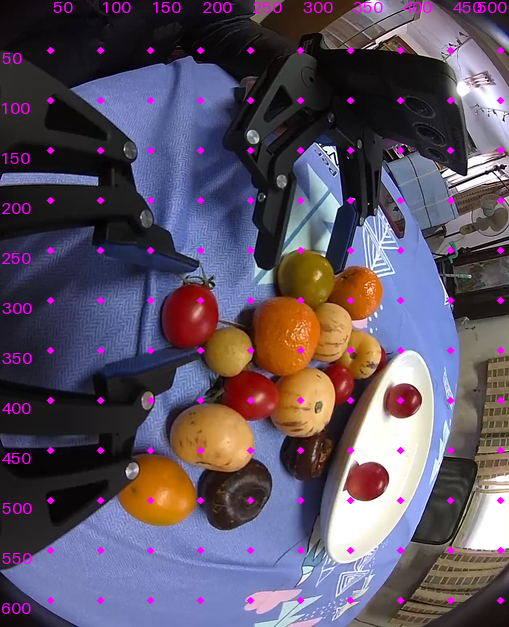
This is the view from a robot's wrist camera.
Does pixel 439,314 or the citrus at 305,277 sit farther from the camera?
pixel 439,314
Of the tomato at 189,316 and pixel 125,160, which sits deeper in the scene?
the tomato at 189,316
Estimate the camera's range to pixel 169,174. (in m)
about 0.125 meters
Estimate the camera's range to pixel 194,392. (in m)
about 0.125 meters
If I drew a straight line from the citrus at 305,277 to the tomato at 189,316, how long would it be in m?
about 0.079 meters
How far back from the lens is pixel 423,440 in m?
about 0.251 meters
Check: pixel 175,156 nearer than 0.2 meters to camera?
yes
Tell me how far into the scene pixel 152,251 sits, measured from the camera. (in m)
about 0.082 meters
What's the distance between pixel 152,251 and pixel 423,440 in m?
about 0.399 meters
